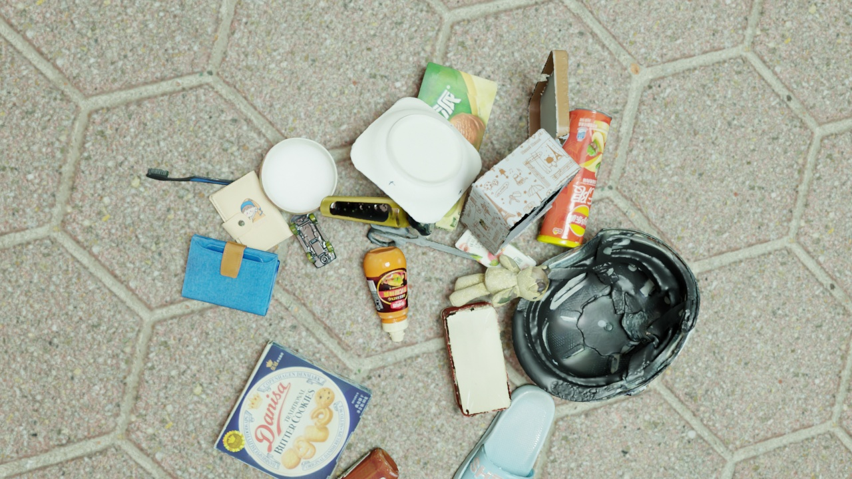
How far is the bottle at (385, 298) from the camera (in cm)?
94.8
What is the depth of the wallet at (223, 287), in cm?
92.6
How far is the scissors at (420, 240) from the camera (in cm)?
93.6
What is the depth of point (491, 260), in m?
0.94
